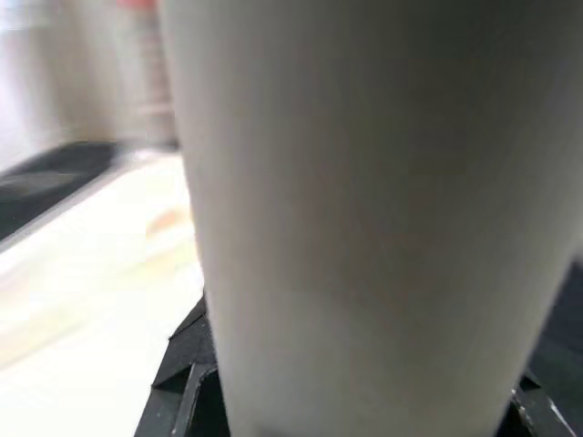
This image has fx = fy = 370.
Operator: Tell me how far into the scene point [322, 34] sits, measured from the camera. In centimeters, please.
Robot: 3.9
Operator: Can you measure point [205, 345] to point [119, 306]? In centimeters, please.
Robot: 21.9
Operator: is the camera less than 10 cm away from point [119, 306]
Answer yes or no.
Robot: no
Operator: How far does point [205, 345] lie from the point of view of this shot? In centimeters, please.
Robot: 6.7
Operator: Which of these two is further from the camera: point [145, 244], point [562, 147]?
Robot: point [145, 244]
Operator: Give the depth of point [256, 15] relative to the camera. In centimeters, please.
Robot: 4.0
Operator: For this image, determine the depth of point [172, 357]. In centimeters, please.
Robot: 6.6
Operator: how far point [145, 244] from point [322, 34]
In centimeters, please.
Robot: 30.0
